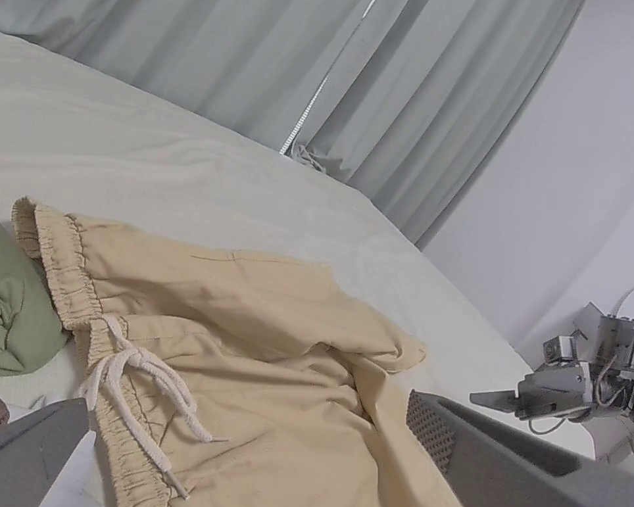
In the comparison between the spot at x=522, y=202 and the spot at x=20, y=444, the closer to the camera is the spot at x=20, y=444.
From where the picture was taken, the spot at x=270, y=413 is about 0.26 meters away.
Between the spot at x=321, y=77 and the spot at x=352, y=409, the greater distance from the camera belongs to the spot at x=321, y=77.
From where the picture was taken, the spot at x=335, y=196 is about 1.26 meters away.
